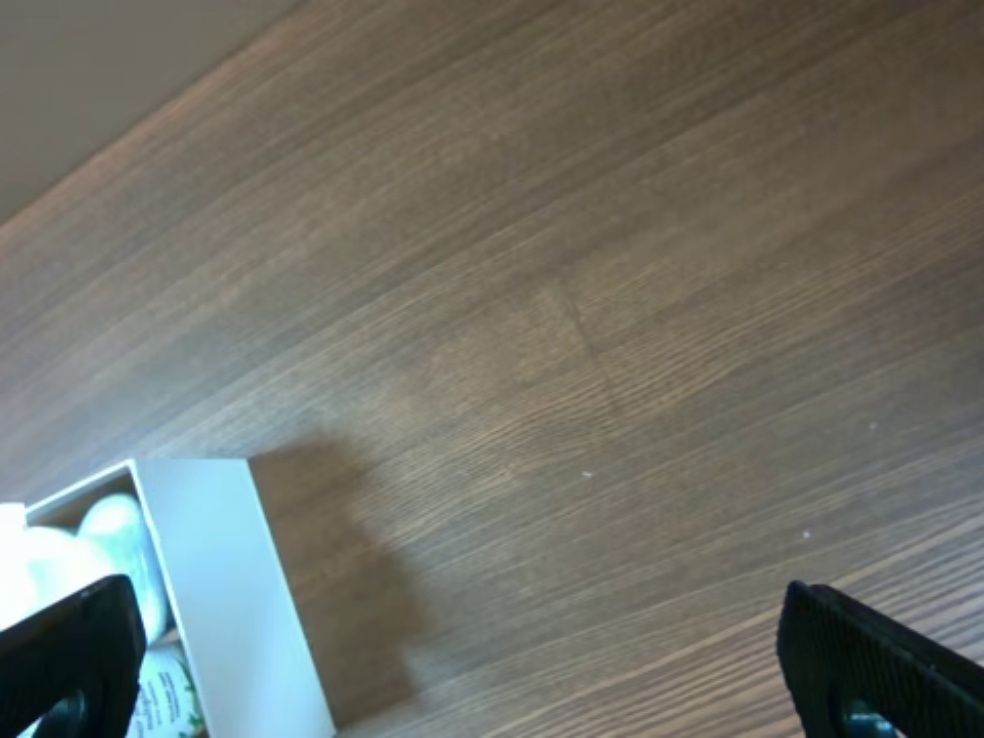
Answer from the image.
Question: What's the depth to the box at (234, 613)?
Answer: approx. 37.3 cm

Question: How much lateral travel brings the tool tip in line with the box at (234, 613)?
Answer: 13.8 cm left

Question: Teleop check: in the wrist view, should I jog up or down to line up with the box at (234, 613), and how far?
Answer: 21.1 cm down

